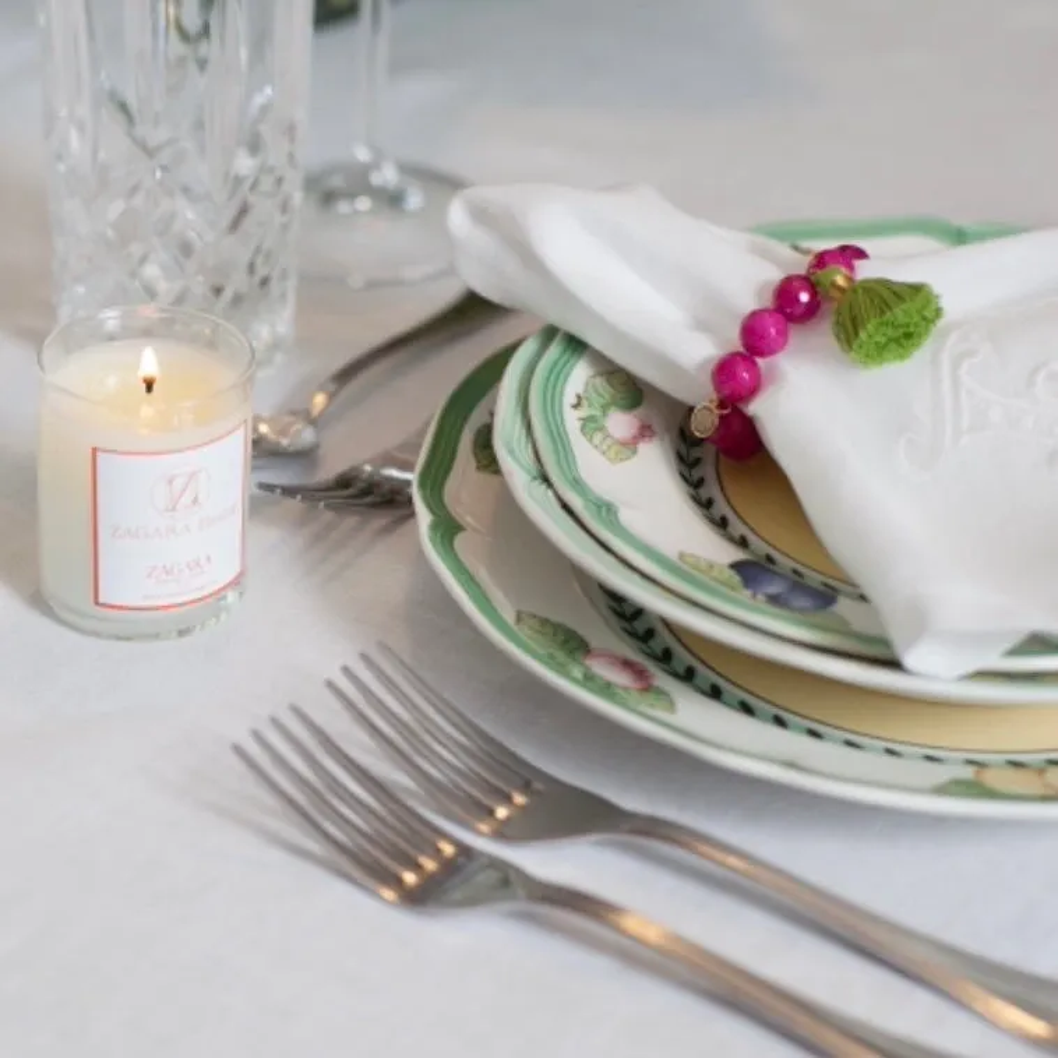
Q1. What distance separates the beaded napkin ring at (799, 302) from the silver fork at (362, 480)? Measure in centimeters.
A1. 13.7 centimetres

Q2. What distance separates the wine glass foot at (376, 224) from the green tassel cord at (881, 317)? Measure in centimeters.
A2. 28.6 centimetres

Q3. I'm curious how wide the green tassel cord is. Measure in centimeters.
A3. 2.4 centimetres

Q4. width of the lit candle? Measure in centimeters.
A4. 5.5 centimetres

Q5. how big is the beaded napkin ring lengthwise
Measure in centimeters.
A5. 7.5 centimetres

